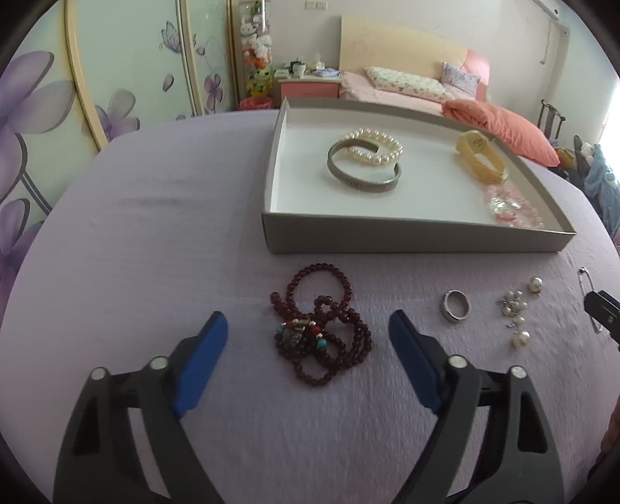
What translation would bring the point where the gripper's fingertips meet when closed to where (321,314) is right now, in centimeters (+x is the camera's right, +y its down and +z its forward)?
(0.6, -0.3, -1.0)

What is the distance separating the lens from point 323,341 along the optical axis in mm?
109

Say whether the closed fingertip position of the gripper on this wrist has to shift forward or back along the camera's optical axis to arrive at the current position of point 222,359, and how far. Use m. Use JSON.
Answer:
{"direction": "back", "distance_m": 0.020}

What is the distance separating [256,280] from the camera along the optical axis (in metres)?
0.139

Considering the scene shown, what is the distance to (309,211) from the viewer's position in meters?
0.170

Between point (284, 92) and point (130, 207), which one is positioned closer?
point (130, 207)

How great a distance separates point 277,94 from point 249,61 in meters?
0.385

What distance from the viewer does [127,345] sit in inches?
4.21

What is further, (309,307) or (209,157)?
(209,157)

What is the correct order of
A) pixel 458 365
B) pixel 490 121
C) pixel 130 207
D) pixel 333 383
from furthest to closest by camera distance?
1. pixel 490 121
2. pixel 130 207
3. pixel 333 383
4. pixel 458 365

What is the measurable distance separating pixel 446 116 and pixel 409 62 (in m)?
0.796

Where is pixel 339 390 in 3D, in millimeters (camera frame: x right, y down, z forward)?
(15, 68, 103)

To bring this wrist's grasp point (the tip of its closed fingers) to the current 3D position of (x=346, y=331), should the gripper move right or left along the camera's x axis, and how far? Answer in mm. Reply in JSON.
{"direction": "right", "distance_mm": 20}

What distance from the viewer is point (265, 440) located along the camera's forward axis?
87mm

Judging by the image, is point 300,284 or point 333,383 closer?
point 333,383

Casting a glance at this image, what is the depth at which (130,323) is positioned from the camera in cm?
11.6

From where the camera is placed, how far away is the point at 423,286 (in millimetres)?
138

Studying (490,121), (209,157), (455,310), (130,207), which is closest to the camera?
(455,310)

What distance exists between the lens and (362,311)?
0.424 feet

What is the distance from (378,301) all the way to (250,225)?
0.100 meters

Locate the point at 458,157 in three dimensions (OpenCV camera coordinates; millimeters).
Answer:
(192, -123, 243)

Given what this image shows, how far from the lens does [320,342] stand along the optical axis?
109mm

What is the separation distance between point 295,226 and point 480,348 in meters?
0.138

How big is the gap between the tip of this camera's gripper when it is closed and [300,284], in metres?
0.019

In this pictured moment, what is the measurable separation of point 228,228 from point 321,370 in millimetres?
113

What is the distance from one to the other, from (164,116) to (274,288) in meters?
1.149

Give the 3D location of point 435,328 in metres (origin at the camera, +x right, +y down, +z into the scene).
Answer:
(0.075, 0.044, 0.122)
